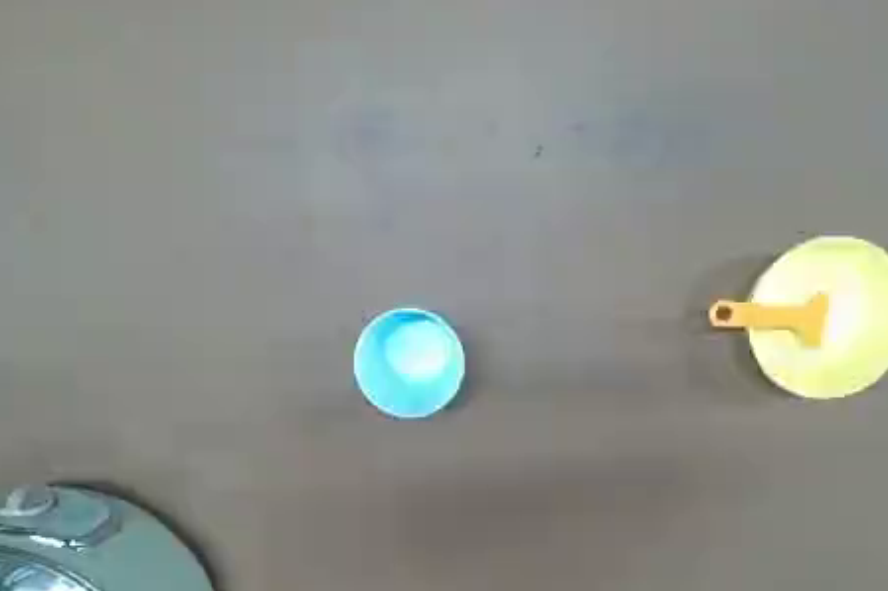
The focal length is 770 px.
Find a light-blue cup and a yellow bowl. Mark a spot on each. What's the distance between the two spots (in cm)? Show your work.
Light-blue cup: at (410, 358), depth: about 60.3 cm
Yellow bowl: at (863, 281), depth: about 57.7 cm
Gap in the image plane: about 35.0 cm
Depth gap = 60.3 - 57.7 = 2.6 cm
Distance = sqrt(gap in the image plane^2 + depth gap^2) = sqrt(35.0^2 + 2.6^2) = 35.1 cm
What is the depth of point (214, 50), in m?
0.565
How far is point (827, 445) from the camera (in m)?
0.619
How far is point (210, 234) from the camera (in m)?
0.592
